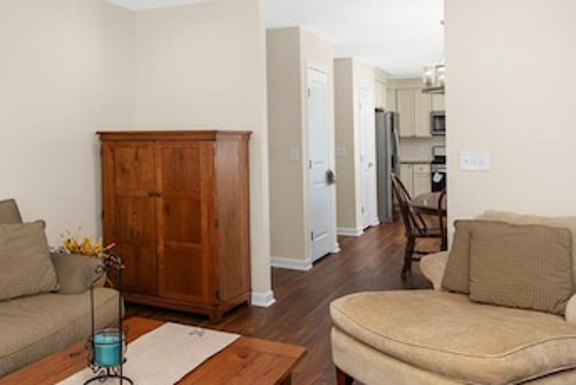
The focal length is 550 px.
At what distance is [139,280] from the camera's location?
4.11 metres

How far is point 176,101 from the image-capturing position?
14.8 feet

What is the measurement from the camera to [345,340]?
2871 millimetres

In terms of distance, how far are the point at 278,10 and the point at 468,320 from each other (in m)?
3.09

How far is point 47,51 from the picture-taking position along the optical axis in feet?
11.8

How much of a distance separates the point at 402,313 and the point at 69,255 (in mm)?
1881

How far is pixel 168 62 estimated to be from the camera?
4.51m

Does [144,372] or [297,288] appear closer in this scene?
[144,372]

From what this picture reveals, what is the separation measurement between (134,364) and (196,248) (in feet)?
6.33

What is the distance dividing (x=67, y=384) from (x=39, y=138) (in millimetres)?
2247

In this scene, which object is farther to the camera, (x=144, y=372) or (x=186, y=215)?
(x=186, y=215)

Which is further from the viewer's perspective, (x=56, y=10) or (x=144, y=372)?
(x=56, y=10)

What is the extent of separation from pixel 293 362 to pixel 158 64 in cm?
315

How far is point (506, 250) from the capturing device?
3026mm

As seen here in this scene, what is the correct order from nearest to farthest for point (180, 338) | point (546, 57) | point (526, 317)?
point (180, 338) < point (526, 317) < point (546, 57)

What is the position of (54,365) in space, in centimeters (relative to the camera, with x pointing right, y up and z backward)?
(-88, -65, -201)

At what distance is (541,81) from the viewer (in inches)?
144

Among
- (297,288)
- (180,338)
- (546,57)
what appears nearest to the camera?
(180,338)

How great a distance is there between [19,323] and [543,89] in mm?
3319

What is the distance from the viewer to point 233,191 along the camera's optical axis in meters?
4.13

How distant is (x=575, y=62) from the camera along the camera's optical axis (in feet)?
11.8

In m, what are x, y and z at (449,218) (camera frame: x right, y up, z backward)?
(1.04, -0.16, -3.89)

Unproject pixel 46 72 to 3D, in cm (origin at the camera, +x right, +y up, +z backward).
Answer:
(-171, 84, -360)
